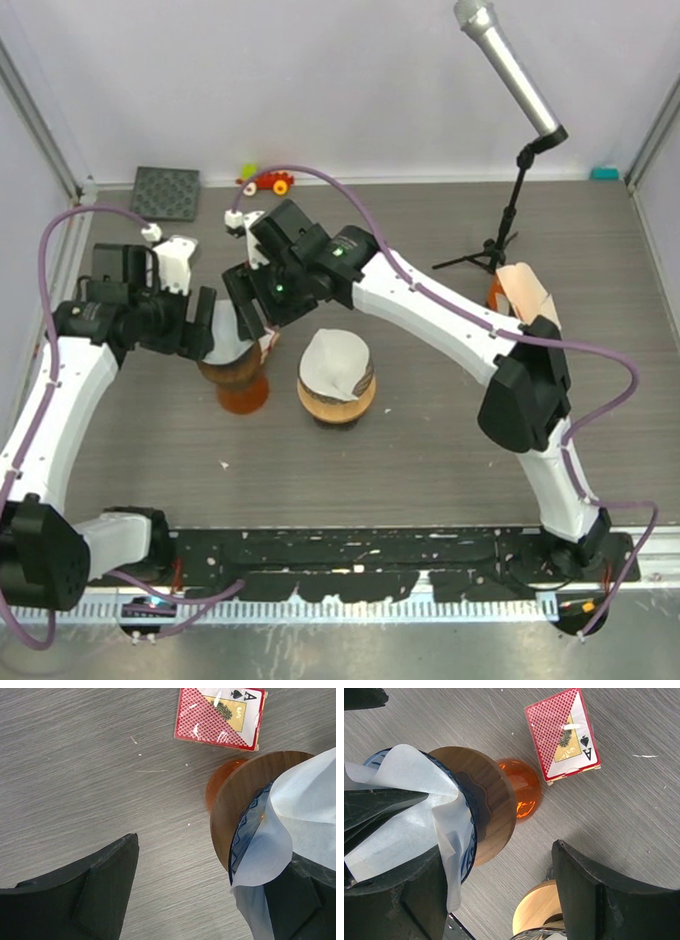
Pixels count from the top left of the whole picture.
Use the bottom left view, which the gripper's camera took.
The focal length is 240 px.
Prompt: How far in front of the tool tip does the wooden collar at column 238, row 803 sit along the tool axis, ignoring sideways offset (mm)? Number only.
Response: 23

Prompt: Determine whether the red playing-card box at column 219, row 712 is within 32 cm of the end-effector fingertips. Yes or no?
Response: Yes

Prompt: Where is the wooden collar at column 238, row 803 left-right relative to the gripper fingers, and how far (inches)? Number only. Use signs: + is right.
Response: +1.1

